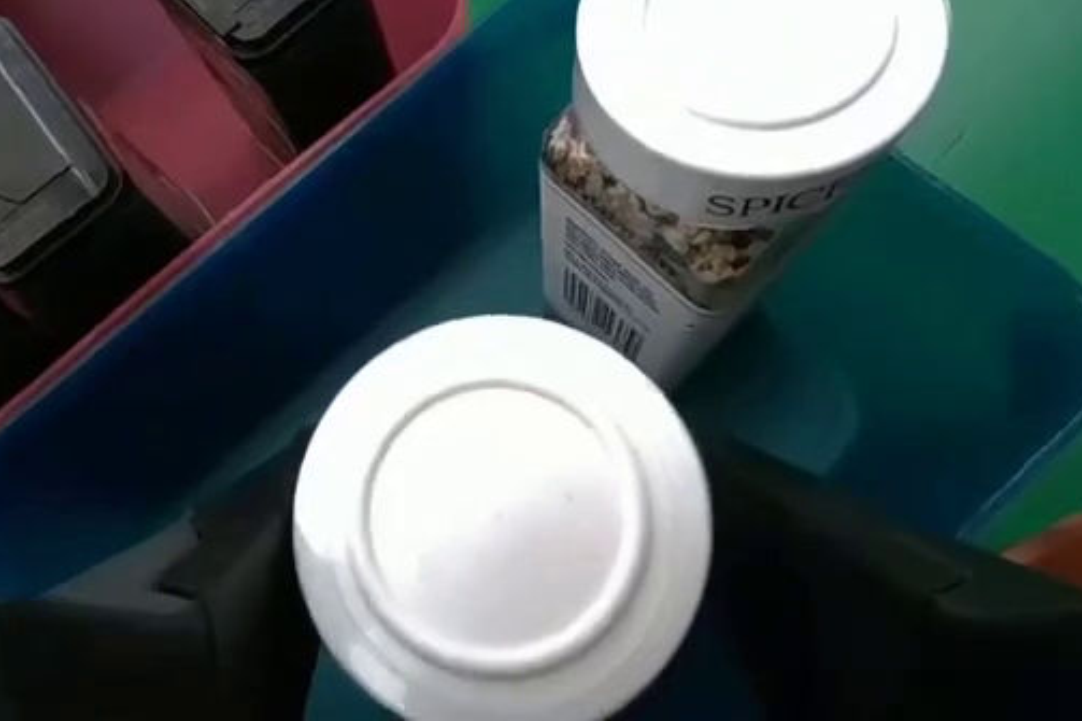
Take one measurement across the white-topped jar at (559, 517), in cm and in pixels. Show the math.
Actual size ~ 4.5 cm
Edge pixels: (293, 517), (710, 517)
Apparent size = 710 - 293 = 417 px
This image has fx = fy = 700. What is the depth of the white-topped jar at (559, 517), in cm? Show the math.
Distance = focal length * actual size / apparent size = 700 * 4.5 / 417 = 7.6 cm
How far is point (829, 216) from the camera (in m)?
0.098
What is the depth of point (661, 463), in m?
0.076
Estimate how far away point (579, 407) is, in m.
0.077
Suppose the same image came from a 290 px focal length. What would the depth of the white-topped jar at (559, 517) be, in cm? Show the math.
Distance = focal length * actual size / apparent size = 290 * 4.5 / 417 = 3.1 cm
